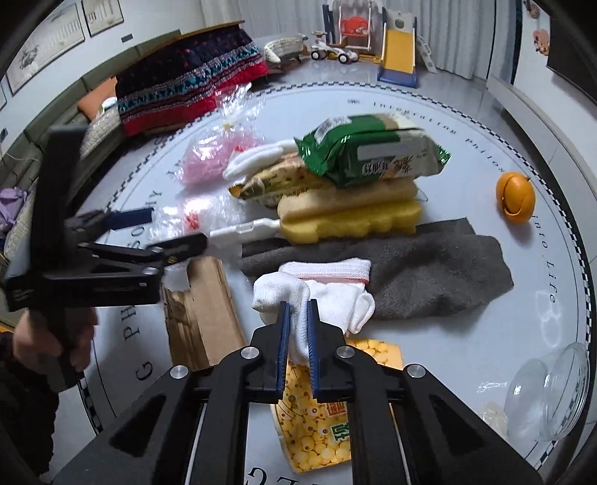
less depth (the surface at (128, 105) vs the surface at (296, 179)) = surface at (296, 179)
more distant of the surface at (272, 95) / the surface at (267, 208) = surface at (272, 95)
sensor-to-surface at (403, 262) distance (cm) = 14.8
closest between the surface at (120, 255) and the surface at (421, 349) = surface at (120, 255)
estimated 3D distance, the surface at (120, 255) to the surface at (267, 208) (cm) = 13.0
direct distance the surface at (403, 262)–the surface at (128, 105) (cm) = 188.3
